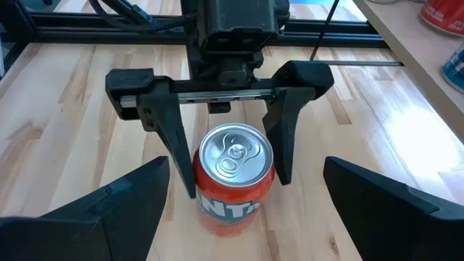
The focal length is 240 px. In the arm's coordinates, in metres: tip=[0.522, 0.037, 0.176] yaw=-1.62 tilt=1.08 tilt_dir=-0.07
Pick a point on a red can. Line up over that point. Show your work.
Red can: at (442, 11)
Going straight down, the gripper lands at: (233, 258)
Error right in the image ≈ 0.214 m
Error up in the image ≈ 0.195 m
Image right, in the arm's axes = (cos(yaw), sin(yaw)) = (cos(-1.62), sin(-1.62)) = (-0.049, -0.999)
Image up, in the arm's axes = (-sin(yaw), cos(yaw)) = (0.999, -0.049)
Move = error right × image right + error up × image up = 0.214 × (-0.049, -0.999) + 0.195 × (0.999, -0.049) = (0.184, -0.223) m
Goal = tip + move = (0.522, 0.037) + (0.184, -0.223) = (0.706, -0.186) m
Length of the move = √(0.184² + (-0.223)²) = 0.289 m
Already lined up (within 0.02 m)? 0.289 ≥ 0.02, so no
